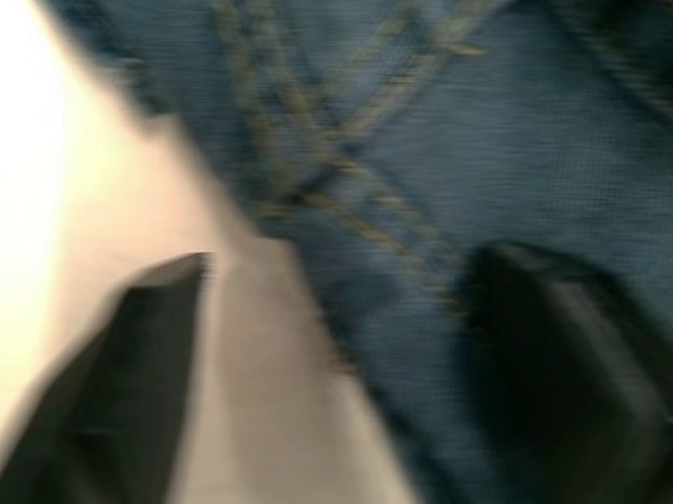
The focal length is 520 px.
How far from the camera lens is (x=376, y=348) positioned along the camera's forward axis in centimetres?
9.5

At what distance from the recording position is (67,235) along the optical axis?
0.378ft

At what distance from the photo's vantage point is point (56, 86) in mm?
123

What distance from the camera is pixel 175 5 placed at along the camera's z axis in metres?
0.105

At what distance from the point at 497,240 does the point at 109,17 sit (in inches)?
3.79

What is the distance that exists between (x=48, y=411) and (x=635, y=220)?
0.095 m

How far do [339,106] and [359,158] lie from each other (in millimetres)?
10

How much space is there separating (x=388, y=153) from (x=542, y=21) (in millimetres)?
36

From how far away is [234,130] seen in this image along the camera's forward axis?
0.330 ft

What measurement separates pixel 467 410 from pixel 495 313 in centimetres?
1.7

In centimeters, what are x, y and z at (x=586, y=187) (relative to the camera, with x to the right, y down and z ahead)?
(4.5, -1.2, 9.4)

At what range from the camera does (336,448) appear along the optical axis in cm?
10.7

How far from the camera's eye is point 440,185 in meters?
0.098

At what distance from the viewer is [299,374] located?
0.110 meters

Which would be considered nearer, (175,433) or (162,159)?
(175,433)

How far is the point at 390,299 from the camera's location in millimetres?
94

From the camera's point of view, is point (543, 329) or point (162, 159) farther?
point (162, 159)

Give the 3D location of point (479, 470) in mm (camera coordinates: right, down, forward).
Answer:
(24, 36, 87)

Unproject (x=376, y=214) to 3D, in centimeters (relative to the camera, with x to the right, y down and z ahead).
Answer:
(0.7, -0.7, 9.6)

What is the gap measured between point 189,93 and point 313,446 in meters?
0.077
